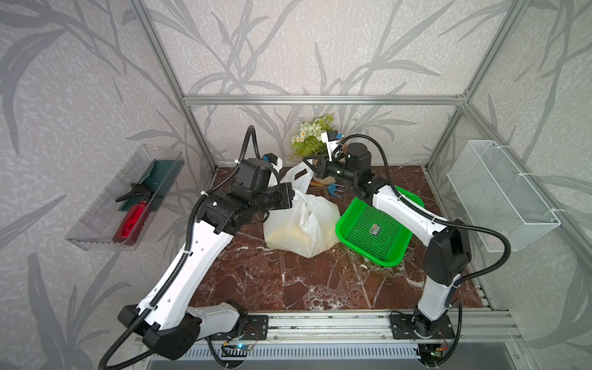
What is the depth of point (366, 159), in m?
0.614
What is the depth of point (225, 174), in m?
1.203
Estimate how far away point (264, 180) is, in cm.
47.9
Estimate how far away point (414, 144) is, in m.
1.173
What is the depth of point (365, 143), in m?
1.171
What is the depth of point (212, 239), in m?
0.409
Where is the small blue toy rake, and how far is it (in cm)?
(330, 188), 111.3 cm
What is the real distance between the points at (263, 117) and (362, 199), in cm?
65.7
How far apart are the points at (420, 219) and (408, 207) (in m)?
0.042
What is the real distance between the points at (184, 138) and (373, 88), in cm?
85.2
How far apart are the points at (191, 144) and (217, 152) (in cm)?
14.8
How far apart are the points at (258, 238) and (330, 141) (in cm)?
52.9
